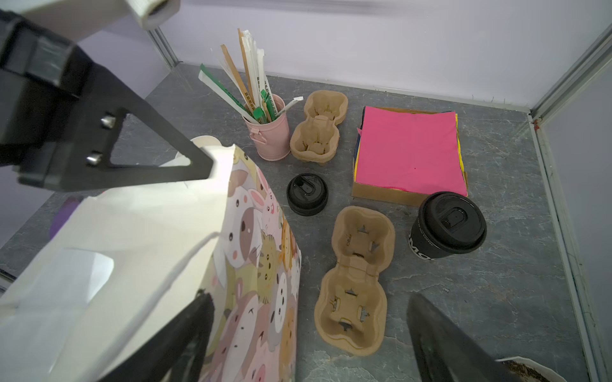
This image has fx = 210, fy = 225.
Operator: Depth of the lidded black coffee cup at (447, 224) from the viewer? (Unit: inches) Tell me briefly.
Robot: I'd say 12.2 inches.
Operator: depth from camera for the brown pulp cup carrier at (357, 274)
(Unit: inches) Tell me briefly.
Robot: Roughly 14.0 inches from the viewpoint.
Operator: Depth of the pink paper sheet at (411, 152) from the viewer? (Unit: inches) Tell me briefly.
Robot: 18.1 inches.
